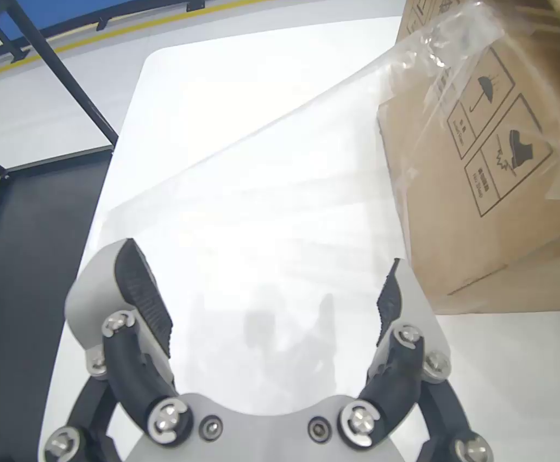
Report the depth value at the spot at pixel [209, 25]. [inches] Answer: 67.2 inches
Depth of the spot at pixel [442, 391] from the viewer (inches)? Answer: 3.0 inches
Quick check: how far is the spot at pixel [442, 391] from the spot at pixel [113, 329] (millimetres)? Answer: 103 millimetres
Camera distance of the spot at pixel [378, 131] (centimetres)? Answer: 30.5 centimetres
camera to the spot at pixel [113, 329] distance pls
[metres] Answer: 0.074 metres
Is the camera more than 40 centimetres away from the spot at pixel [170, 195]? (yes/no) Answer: No
